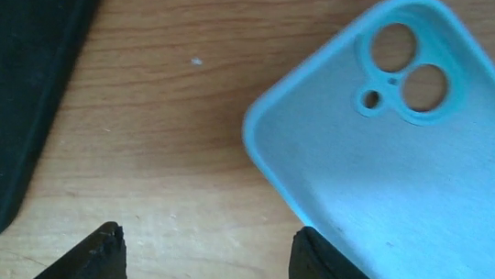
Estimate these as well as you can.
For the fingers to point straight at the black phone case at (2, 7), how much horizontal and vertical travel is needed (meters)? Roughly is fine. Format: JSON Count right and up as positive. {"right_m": -0.07, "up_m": 0.05}
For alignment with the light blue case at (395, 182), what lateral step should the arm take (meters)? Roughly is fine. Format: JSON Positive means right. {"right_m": 0.07}
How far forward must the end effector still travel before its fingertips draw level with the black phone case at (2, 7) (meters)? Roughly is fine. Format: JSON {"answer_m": 0.05}
